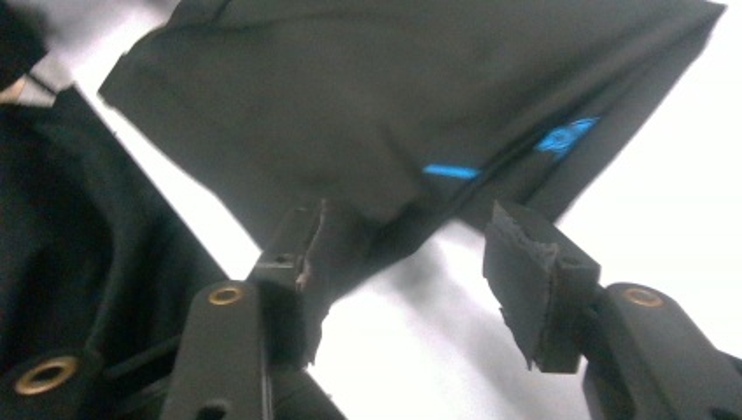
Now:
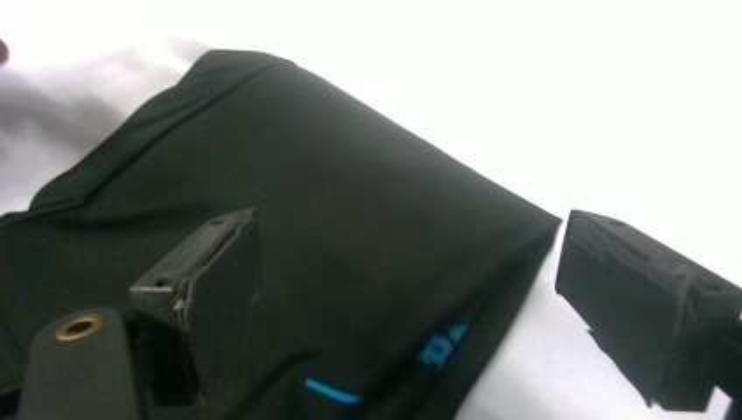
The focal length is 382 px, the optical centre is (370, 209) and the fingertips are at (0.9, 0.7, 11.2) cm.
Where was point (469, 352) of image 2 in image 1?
[599, 140]
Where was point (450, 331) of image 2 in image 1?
[573, 124]
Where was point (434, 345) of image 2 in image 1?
[553, 137]
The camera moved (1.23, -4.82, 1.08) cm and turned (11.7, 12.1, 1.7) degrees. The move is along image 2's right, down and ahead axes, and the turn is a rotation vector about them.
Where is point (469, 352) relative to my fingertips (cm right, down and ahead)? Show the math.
Same point in image 1: (599, 140)
Lens distortion: small
Corrected for the turn = (599, 140) rotated by (-11.7, -12.1, -1.7) degrees = (497, 217)
Shift in y = 217 - 352 = -135 px
Pixels from centre = 217 - 209 = 8 px
Depth = (focal length * move down - pixels from centre * move ahead) / shift = (382 * (-4.82) - 8 * 1.08) / (-135) = (-1841.24 - 8.64) / (-135) = -1849.88 / (-135) = 13.7 cm
Right of the camera = (x - centre x) * depth / focal length = (469 - 370) * 13.7 / 382 = 3.6 cm
Down from the camera = (y - centre y) * depth / focal length = (352 - 209) * 13.7 / 382 = 5.1 cm
From the fingertips = (right, down, depth) - fingertips = (3.6, 5.1, 13.7) - (0.9, 0.7, 11.2) = (2.7, 4.4, 2.5) cm
Between the fingers? no
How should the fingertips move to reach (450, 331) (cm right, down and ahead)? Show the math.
Same point in image 1: (573, 124)
Lens distortion: small
Corrected for the turn = (573, 124) rotated by (-11.7, -12.1, -1.7) degrees = (474, 203)
Shift in y = 203 - 331 = -128 px
Pixels from centre = 203 - 209 = -6 px
Depth = (focal length * move down - pixels from centre * move ahead) / shift = (382 * (-4.82) - (-6) * 1.08) / (-128) = (-1841.24 - (-6.48)) / (-128) = -1834.76 / (-128) = 14.3 cm
Right of the camera = (x - centre x) * depth / focal length = (450 - 370) * 14.3 / 382 = 3.0 cm
Down from the camera = (y - centre y) * depth / focal length = (331 - 209) * 14.3 / 382 = 4.6 cm
From the fingertips = (right, down, depth) - fingertips = (3.0, 4.6, 14.3) - (0.9, 0.7, 11.2) = (2.1, 3.9, 3.1) cm
Between the fingers? no
